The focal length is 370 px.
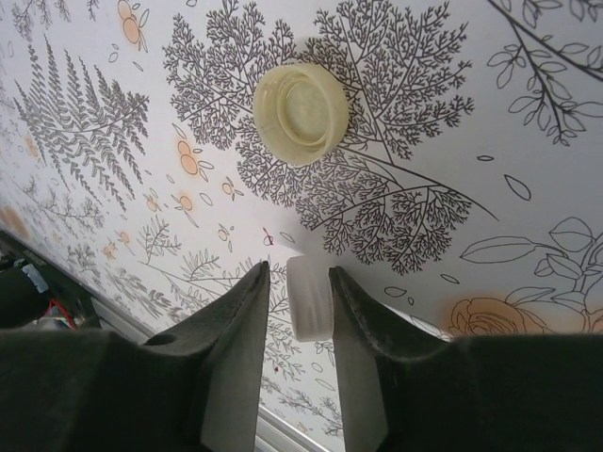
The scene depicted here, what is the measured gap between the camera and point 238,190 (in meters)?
0.16

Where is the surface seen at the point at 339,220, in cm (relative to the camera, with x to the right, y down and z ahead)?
(1.3, -0.1, 13.6)

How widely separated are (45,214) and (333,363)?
0.29 m

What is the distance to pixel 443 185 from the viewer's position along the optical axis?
108mm

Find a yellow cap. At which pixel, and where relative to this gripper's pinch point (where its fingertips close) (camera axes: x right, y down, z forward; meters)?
[301, 113], offset (0.001, -0.057, -0.025)

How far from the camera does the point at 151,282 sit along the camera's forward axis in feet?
0.85

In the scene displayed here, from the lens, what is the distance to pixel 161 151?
0.18 m

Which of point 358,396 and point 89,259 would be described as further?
point 89,259

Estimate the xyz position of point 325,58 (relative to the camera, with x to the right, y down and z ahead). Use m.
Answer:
(0.007, -0.050, 0.111)

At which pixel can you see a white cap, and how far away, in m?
[310,301], 0.135 m

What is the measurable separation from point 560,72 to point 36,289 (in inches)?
18.32

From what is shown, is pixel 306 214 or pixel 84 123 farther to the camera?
pixel 84 123

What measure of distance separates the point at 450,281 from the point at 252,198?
0.277ft

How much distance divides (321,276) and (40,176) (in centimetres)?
27.0

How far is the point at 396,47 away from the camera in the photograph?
0.10 m

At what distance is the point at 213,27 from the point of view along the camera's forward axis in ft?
0.43

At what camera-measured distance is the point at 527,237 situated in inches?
3.98

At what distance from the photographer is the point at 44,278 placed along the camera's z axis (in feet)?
1.27

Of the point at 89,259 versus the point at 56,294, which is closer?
the point at 89,259
